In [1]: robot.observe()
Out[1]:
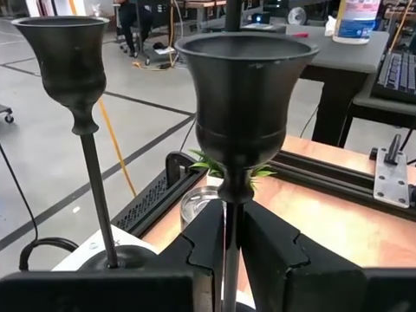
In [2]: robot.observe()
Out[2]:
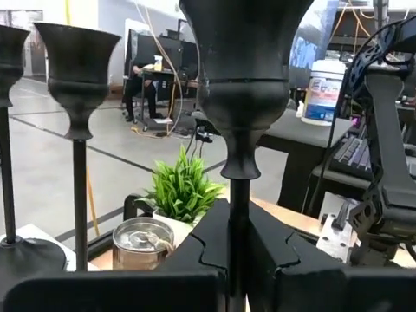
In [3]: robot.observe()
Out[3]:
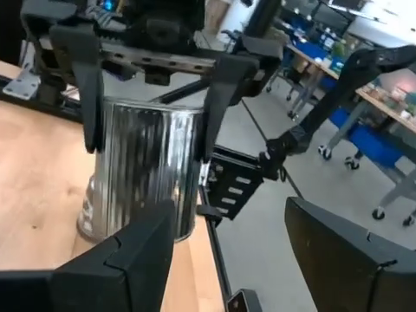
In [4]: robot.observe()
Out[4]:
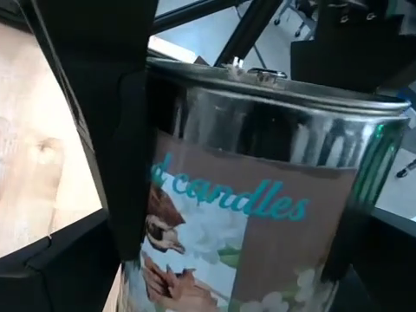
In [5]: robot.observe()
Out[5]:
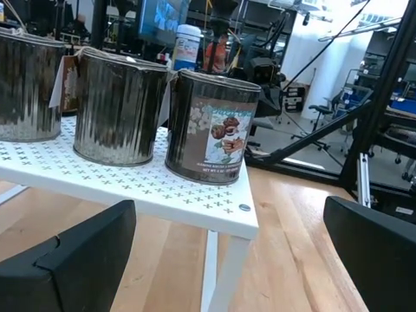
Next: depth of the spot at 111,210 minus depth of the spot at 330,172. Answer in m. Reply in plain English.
-0.731 metres.
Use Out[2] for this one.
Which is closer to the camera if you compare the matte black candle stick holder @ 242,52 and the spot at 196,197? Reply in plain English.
The closer one is the matte black candle stick holder @ 242,52.
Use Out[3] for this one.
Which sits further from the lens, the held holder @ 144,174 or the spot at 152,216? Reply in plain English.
I think the held holder @ 144,174.
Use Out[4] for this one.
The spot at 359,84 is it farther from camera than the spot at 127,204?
Yes.
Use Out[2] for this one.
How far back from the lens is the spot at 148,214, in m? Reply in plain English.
Roughly 0.527 metres.
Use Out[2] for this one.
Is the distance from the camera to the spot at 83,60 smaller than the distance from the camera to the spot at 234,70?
No.
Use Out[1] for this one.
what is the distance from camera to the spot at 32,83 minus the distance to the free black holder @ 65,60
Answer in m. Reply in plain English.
The spot at 32,83 is farther by 3.413 metres.
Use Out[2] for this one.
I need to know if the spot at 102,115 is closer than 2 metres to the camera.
No.
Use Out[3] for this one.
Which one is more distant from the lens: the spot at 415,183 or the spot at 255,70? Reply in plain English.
The more distant is the spot at 415,183.
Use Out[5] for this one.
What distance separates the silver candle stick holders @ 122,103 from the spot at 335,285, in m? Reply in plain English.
Just about 0.355 metres.
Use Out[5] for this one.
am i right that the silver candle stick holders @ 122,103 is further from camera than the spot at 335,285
No.
